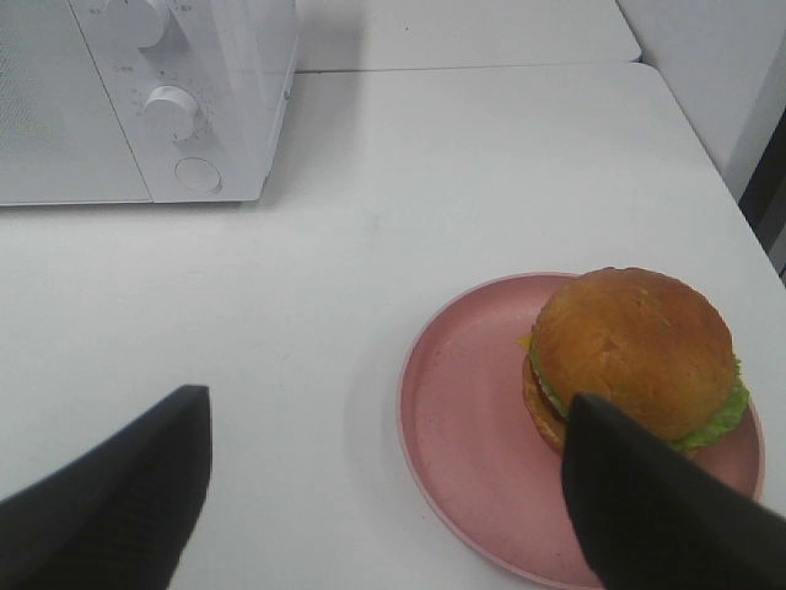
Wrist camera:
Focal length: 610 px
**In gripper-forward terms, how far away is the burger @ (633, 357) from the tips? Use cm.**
15.5 centimeters.

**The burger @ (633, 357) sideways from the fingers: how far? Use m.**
Right: 0.116 meters.

